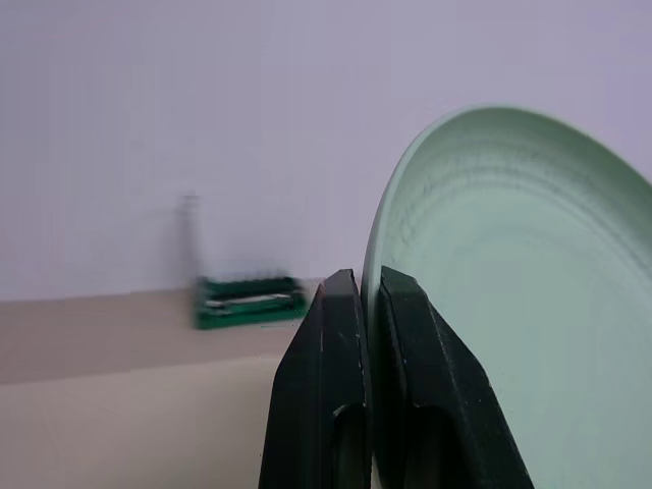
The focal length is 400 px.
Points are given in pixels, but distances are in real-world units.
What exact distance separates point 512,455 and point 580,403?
0.335 ft

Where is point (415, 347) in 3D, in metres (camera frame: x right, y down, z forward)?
(0.015, 0.017, 0.067)

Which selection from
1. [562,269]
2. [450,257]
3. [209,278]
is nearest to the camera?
[450,257]

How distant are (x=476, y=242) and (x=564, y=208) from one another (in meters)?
0.062

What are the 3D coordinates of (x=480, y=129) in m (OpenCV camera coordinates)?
(0.059, -0.045, 0.154)

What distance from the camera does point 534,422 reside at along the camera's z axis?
0.399 feet

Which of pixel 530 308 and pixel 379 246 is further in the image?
pixel 530 308

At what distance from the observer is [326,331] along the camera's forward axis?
0.069 metres

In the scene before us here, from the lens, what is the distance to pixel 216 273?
0.628 m

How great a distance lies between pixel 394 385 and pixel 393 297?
0.017m

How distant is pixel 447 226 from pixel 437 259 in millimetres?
14

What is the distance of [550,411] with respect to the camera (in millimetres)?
127

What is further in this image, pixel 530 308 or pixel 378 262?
pixel 530 308

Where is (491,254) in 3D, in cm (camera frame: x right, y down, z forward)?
(6.0, 0.3, 14.6)

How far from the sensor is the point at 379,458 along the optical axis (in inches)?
2.82

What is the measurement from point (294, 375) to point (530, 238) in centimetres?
13.0

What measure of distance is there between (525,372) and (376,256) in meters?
0.078

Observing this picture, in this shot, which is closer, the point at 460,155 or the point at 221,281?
the point at 460,155

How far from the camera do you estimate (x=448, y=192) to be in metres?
0.144

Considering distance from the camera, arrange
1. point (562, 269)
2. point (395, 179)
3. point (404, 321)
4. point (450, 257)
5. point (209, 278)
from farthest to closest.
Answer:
point (209, 278)
point (562, 269)
point (450, 257)
point (395, 179)
point (404, 321)

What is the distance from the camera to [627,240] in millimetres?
185

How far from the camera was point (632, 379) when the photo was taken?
0.509ft

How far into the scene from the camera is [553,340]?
14.3 cm
